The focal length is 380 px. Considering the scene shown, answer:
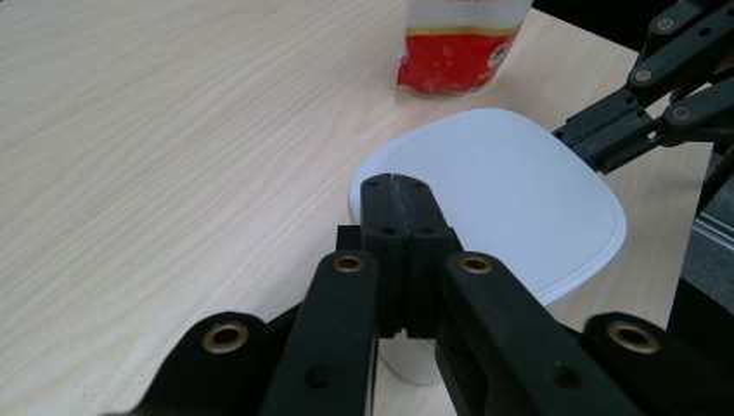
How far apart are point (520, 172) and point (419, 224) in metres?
0.053

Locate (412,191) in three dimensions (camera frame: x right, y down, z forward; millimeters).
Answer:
(13, -5, 105)

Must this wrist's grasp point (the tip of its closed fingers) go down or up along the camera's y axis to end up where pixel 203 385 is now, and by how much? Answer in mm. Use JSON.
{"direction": "down", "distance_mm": 17}

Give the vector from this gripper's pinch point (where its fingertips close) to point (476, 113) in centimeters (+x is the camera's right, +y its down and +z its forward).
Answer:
(3.1, -4.3, 2.6)

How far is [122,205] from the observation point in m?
0.241

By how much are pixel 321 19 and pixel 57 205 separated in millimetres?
282

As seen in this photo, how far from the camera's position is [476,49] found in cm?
28.9

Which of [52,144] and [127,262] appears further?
[52,144]

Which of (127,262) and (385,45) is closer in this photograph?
(127,262)

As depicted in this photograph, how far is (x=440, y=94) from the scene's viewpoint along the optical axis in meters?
0.331

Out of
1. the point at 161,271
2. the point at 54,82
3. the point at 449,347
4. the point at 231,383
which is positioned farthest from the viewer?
the point at 54,82

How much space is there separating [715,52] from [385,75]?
239 millimetres

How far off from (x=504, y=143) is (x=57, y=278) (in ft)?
0.804

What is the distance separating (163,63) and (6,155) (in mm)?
132

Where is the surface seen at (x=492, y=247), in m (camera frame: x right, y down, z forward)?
(0.035, 0.011, 0.105)

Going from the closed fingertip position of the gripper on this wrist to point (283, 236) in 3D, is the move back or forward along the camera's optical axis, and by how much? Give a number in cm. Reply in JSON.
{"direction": "forward", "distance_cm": 12.6}

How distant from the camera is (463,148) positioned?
131mm

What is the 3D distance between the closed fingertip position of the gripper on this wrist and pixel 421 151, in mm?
32

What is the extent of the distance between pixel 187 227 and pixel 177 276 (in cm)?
3.3

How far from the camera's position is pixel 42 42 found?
0.322m

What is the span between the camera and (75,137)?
26.7cm

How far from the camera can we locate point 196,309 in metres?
0.208

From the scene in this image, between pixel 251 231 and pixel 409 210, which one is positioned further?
pixel 251 231

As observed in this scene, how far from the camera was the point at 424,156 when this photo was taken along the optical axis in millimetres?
128

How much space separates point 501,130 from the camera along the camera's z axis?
0.439ft

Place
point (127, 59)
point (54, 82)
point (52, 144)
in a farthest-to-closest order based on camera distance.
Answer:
1. point (127, 59)
2. point (54, 82)
3. point (52, 144)

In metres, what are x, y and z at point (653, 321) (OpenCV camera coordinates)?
(0.177, 0.070, 0.230)
